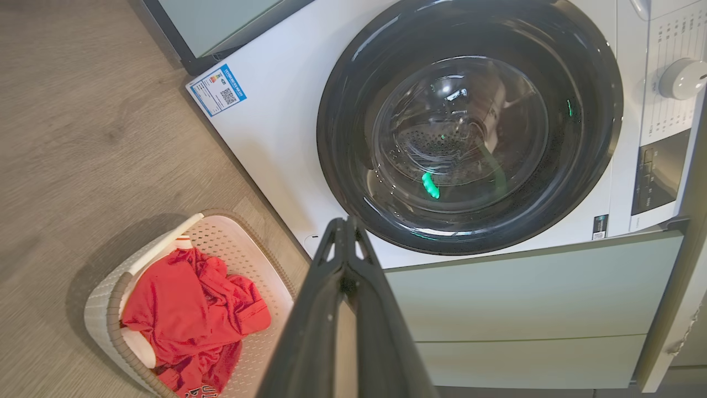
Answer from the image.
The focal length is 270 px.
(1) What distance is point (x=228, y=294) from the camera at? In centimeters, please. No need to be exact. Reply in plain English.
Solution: In this image, the depth of point (x=228, y=294) is roughly 46 centimeters.
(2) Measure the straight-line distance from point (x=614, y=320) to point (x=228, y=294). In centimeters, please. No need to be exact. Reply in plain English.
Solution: Going straight from point (x=614, y=320) to point (x=228, y=294) covers 95 centimeters.
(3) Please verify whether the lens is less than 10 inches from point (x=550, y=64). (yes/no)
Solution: no
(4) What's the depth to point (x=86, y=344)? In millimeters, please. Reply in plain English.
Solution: From the lens, point (x=86, y=344) is about 342 millimeters away.
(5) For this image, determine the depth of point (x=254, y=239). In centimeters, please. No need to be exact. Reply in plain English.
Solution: The depth of point (x=254, y=239) is 45 centimeters.
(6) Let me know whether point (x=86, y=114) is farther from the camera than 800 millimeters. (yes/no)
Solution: no
